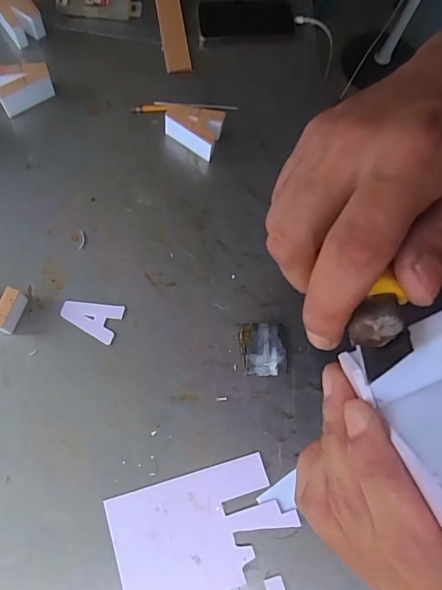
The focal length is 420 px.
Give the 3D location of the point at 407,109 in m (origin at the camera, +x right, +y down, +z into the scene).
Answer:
(0.067, -0.068, 0.169)

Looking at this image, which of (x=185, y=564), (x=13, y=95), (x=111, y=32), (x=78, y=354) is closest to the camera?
(x=185, y=564)

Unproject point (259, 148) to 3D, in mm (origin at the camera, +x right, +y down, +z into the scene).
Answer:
(56, -228, 690)

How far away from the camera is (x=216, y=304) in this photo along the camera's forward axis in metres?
0.61

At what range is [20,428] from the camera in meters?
0.53

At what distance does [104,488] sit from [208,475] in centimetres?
13.5

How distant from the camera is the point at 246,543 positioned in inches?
20.56

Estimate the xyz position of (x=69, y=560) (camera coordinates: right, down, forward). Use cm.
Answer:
(-18.7, 32.7, 48.5)

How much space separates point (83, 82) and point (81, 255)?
12.40 inches

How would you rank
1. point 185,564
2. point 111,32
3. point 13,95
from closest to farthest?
point 185,564
point 13,95
point 111,32

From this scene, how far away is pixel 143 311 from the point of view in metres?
0.59

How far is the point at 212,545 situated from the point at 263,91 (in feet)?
2.45

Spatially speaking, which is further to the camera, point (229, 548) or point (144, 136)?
point (144, 136)

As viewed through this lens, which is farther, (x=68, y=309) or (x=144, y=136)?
(x=144, y=136)

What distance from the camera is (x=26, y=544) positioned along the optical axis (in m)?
0.48

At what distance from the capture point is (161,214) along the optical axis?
0.64 meters

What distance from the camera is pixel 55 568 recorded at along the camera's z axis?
1.571ft

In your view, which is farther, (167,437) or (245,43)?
(245,43)

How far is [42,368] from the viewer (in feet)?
1.81

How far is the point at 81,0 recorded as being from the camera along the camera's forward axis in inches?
28.98

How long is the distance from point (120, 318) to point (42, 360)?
0.12m

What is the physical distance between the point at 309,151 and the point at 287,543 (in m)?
0.51

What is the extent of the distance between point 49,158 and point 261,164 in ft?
1.09
